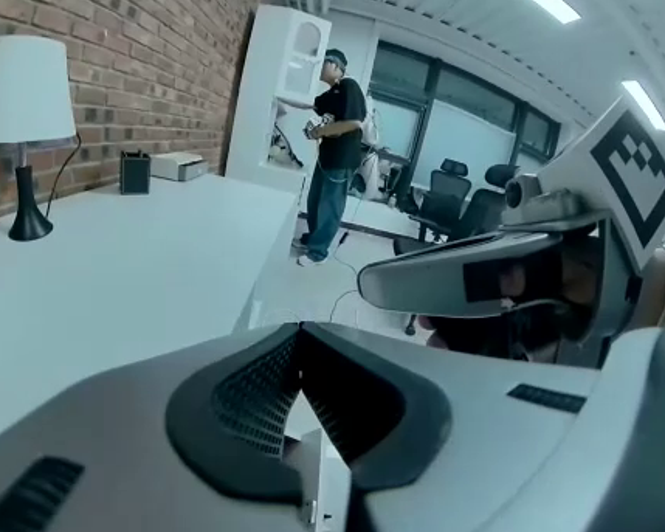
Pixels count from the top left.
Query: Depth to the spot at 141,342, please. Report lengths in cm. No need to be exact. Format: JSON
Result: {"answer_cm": 22}
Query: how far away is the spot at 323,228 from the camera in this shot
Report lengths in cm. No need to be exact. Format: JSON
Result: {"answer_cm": 182}
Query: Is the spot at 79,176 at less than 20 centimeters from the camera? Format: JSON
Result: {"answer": false}
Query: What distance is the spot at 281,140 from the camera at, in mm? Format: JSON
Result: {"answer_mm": 1764}
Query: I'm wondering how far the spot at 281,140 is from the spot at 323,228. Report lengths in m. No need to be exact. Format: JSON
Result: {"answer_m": 0.85}
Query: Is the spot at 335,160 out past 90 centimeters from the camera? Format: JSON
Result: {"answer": true}
